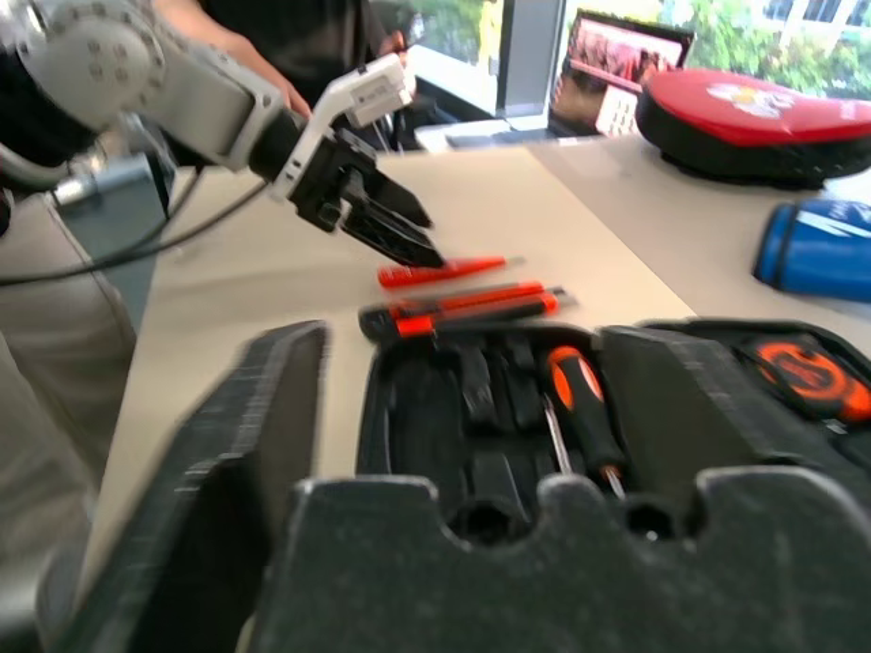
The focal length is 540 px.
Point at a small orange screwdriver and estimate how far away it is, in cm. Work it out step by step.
Pixel: (576, 384)
Edges: (568, 430), (607, 417)
Span in the image = √((607 - 568)² + (430 - 417)²) = 41 px
Physical span ≈ 2.0 cm
Distance from the camera = focal length · physical span / span in the image = 540 · 2.0 / 41 = 26.3 cm
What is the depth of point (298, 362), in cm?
8.4
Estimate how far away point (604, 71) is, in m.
0.936
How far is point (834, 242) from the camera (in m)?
0.334
